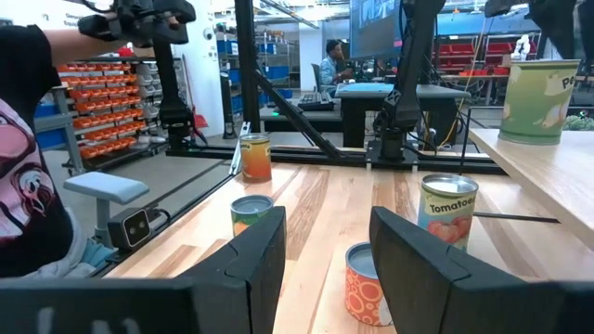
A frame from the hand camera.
How far is the orange can @ (254, 143) located from the blue-labelled can @ (448, 190)? Tell me briefly. Straight-line distance, the orange can @ (254, 143) to the blue-labelled can @ (448, 190): 40.4 cm.
What would you say the width of the orange can @ (254, 143) is? Tell me briefly. Side to side, the width of the orange can @ (254, 143) is about 5.9 cm.
How much length does the orange can @ (254, 143) have? Tell me briefly. The span of the orange can @ (254, 143) along its longest direction is 10.6 cm.
Guess how far the orange can @ (254, 143) is from the lens. Tell me briefly. The camera sees the orange can @ (254, 143) at a depth of 64.7 cm.
